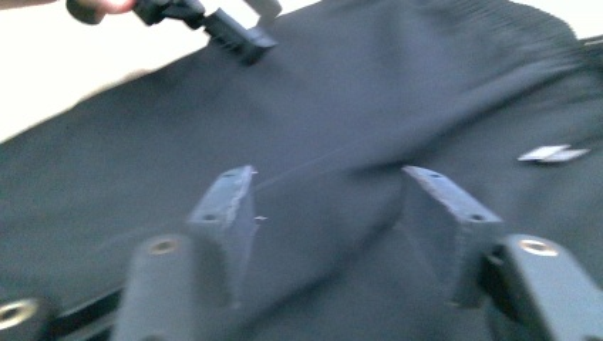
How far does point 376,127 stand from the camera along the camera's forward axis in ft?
0.705

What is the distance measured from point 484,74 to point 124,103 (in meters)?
0.279

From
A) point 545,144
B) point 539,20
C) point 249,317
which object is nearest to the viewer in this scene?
point 249,317

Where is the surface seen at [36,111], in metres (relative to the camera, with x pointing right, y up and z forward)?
(-0.198, 0.044, 0.229)

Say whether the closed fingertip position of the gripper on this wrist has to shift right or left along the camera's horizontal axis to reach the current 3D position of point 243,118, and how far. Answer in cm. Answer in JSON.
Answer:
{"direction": "left", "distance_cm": 5.0}

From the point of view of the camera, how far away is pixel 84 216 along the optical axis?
0.183 m

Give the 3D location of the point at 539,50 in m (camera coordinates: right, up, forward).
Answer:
(0.199, 0.100, 0.256)

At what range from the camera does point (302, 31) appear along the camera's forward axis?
277mm

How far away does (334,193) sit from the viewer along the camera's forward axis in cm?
18.6

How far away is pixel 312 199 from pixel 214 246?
4.76 inches

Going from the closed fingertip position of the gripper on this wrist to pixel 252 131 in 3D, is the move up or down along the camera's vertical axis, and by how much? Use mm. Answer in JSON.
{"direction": "up", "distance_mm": 33}

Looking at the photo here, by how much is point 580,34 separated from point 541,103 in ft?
0.327

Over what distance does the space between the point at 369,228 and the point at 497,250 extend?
0.358ft

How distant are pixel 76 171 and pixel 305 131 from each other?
0.152 m

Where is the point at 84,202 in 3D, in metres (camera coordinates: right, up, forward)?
(-0.132, -0.020, 0.188)

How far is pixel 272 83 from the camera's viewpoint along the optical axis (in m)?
0.241

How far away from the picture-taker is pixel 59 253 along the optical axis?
17.2 cm

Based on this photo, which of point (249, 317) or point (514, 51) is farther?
point (514, 51)

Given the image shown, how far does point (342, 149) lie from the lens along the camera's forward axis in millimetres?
205

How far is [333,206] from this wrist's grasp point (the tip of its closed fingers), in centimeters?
7.2

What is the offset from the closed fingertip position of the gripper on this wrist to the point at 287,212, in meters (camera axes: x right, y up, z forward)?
(-0.016, -0.018, 0.070)

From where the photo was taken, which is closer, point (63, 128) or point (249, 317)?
point (249, 317)

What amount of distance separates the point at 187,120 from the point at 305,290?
0.144 meters

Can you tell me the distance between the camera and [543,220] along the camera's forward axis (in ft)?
0.569

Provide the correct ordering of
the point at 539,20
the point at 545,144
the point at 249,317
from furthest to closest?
the point at 539,20 > the point at 545,144 > the point at 249,317

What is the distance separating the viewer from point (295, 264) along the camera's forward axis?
0.544 feet

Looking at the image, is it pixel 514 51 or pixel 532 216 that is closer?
pixel 532 216
